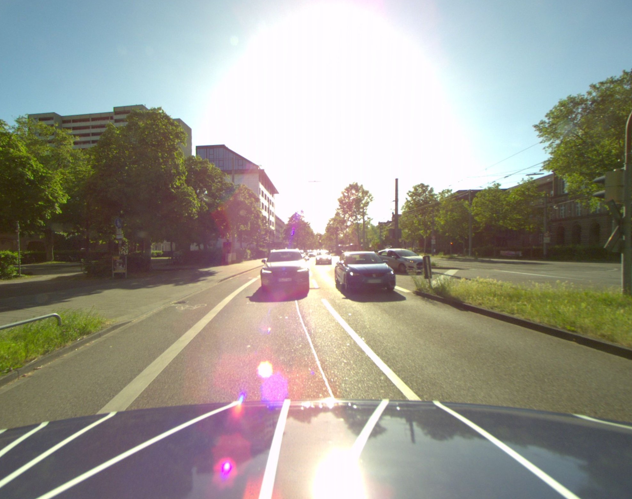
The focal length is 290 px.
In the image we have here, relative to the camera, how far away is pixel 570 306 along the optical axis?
23.2 feet

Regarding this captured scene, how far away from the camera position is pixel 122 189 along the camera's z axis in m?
14.8

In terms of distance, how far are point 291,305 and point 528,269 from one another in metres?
15.8

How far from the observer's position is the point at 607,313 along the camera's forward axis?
630cm

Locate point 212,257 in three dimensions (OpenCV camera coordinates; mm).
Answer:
(-10014, 767, 26753)

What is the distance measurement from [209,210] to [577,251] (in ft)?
128

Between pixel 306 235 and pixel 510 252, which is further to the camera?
pixel 306 235

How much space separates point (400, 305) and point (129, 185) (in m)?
16.4

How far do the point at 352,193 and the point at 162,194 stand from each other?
31.9 metres

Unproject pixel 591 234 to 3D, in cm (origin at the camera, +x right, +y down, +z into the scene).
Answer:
(4826, -251, 5705)

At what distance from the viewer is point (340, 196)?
152 ft

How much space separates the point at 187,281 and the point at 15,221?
1319 centimetres

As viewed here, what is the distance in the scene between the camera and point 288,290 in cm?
1202

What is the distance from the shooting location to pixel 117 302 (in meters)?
9.16

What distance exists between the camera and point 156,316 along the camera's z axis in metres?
7.61

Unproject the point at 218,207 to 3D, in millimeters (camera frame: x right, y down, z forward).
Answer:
(-9459, -3958, 26815)

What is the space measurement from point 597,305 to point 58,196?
91.9ft

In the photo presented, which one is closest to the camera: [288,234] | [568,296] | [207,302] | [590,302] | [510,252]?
[590,302]

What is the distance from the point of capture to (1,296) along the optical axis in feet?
30.7

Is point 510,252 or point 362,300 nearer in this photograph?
point 362,300

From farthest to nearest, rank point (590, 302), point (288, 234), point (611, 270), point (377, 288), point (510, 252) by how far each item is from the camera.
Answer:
point (288, 234), point (510, 252), point (611, 270), point (377, 288), point (590, 302)

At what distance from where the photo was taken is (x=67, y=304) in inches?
330

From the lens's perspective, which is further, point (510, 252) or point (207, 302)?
point (510, 252)
